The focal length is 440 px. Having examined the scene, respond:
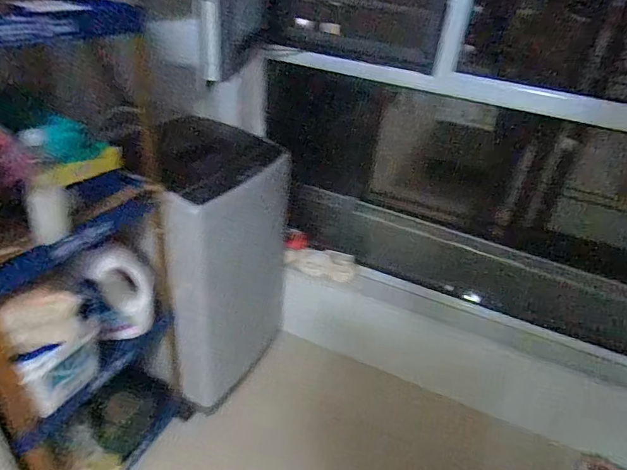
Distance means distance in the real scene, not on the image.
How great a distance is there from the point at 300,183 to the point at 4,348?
41.01 inches

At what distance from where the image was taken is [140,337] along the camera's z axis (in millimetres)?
1184

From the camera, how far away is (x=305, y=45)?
1.426 meters

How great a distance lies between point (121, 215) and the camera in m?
1.048

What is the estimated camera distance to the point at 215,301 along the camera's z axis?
4.430 ft

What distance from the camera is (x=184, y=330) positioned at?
1319 mm

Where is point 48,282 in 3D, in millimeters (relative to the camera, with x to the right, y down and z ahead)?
(-565, 100, 929)

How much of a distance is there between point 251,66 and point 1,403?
114.1cm

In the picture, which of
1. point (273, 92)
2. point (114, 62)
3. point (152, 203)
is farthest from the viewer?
point (273, 92)

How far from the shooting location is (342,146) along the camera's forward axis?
63.62 inches

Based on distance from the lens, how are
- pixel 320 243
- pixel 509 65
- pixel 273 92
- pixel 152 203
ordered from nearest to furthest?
pixel 152 203
pixel 509 65
pixel 273 92
pixel 320 243

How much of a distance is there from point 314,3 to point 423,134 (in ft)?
1.896

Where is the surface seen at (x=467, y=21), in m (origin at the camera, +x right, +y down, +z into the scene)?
(0.428, -0.593, 1.210)

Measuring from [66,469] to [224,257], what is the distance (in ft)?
2.180

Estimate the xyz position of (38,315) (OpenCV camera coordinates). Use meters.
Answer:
(-0.533, 0.156, 0.843)

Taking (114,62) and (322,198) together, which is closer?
(114,62)

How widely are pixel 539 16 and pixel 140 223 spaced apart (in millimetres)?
1183

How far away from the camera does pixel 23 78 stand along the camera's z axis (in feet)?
2.534

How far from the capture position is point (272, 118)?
1.548m

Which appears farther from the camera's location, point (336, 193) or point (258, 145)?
point (336, 193)

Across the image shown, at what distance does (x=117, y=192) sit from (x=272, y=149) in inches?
20.99

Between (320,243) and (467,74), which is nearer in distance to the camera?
(467,74)

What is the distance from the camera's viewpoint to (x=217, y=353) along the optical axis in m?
1.434
